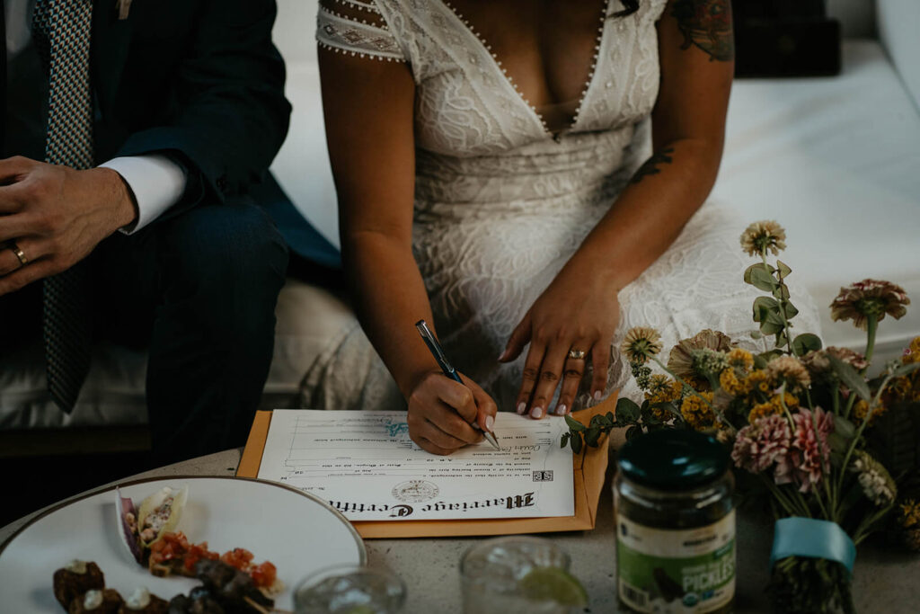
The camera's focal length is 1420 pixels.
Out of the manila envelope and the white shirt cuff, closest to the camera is the manila envelope.
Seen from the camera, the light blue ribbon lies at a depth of 1.05 metres.
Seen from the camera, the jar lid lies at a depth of 1.01 metres.
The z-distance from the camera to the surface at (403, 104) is 1.66 metres.
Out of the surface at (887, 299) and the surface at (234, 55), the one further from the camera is the surface at (234, 55).
